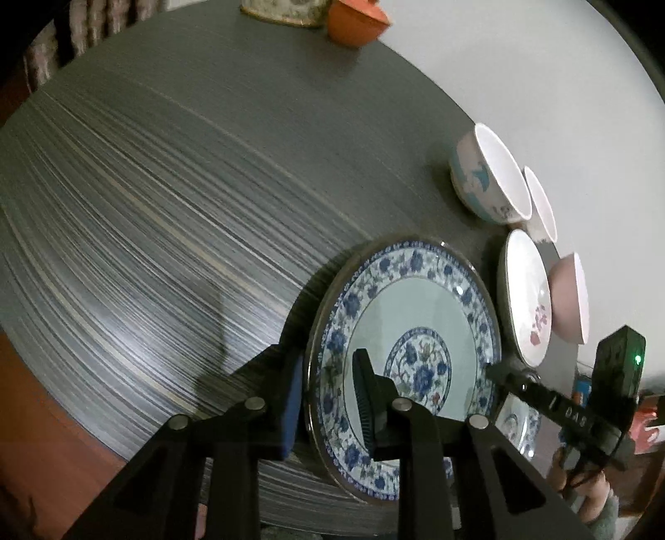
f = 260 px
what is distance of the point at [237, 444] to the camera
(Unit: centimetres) 5.8
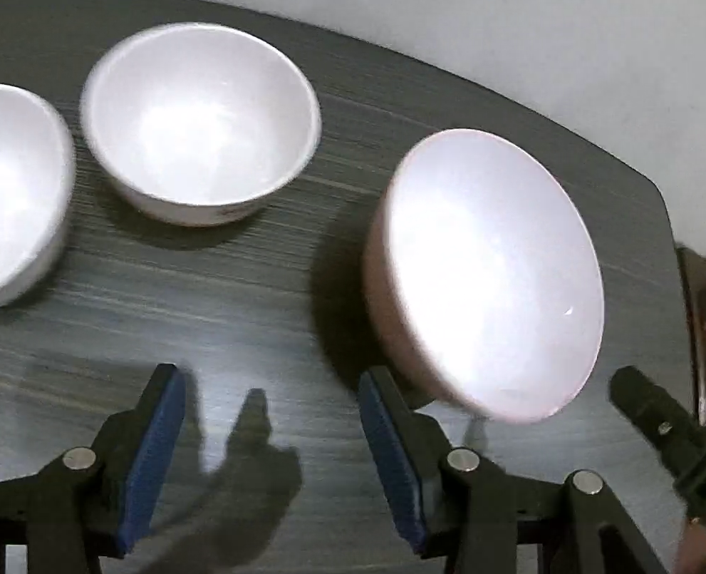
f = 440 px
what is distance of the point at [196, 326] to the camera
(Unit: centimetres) 20.9
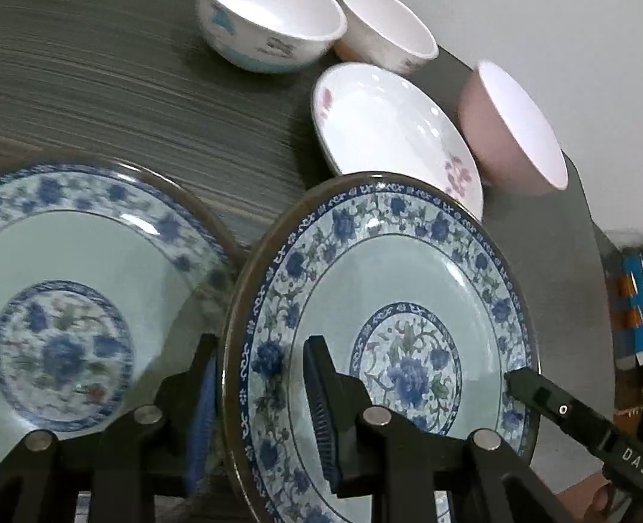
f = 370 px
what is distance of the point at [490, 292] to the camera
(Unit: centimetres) 19.9
